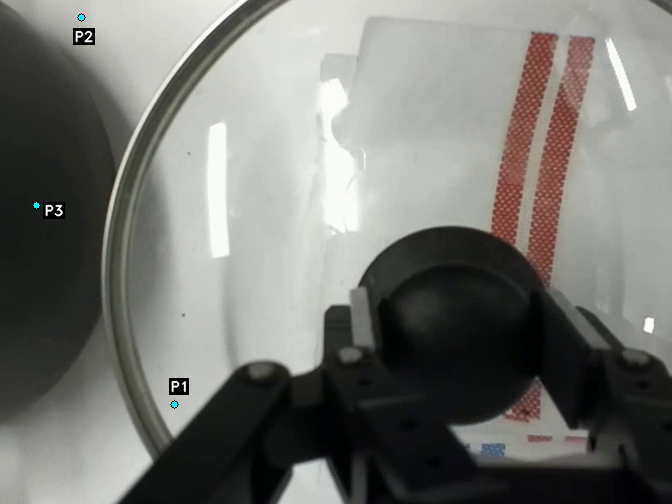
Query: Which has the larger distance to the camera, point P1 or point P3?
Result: Between point P3 and point P1, the one that lies farther from the camera is point P1.
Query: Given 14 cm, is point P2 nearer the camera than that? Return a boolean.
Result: false
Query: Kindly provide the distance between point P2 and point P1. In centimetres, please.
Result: A string stretched from point P2 to point P1 would measure 21.1 cm.
